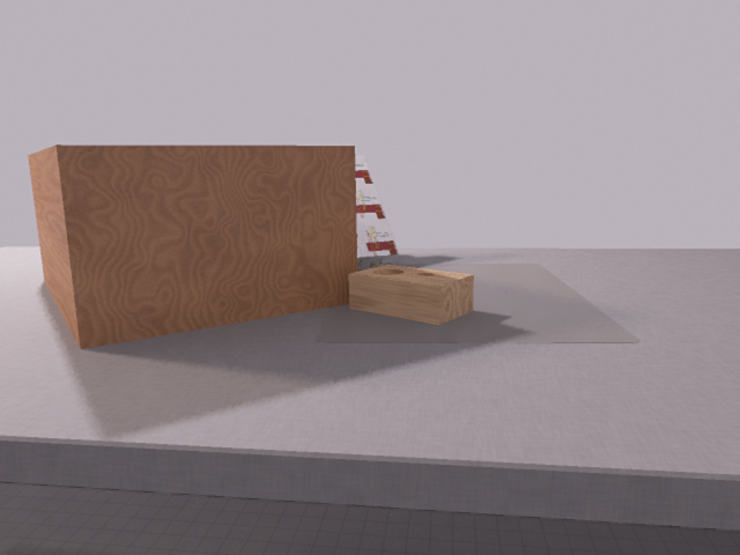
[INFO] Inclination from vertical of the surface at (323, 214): 0°
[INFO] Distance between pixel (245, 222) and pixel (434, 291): 19 centimetres
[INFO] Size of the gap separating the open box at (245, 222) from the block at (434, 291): 1 centimetre
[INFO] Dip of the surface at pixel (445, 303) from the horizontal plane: 90°
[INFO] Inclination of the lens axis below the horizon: 11°
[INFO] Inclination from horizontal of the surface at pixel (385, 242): 47°
